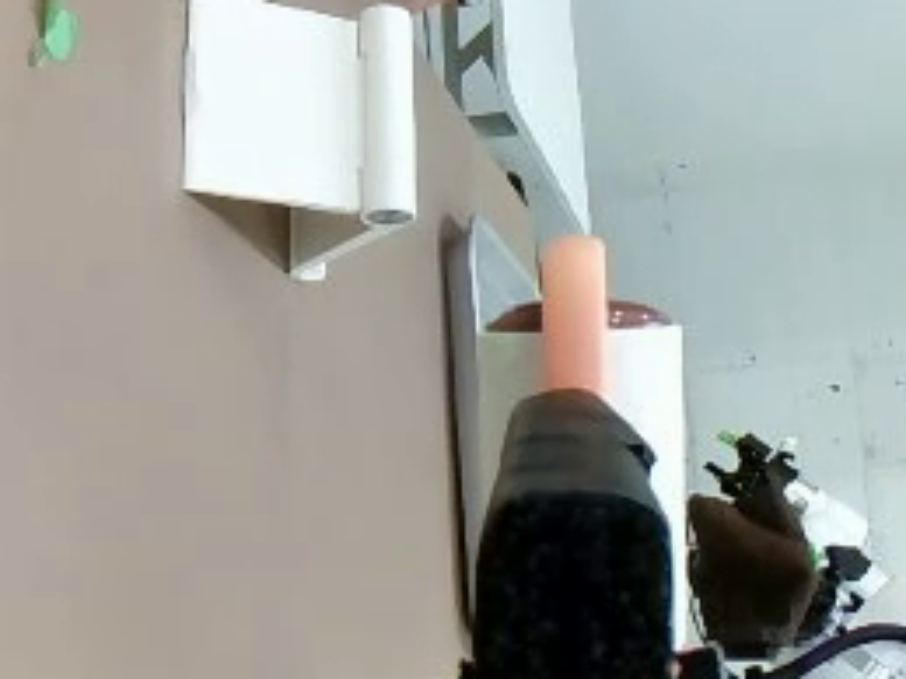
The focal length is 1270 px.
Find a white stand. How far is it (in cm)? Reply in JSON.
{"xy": [292, 92], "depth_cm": 58.6}
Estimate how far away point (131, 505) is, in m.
0.479
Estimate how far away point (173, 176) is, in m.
0.542
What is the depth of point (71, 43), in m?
0.464
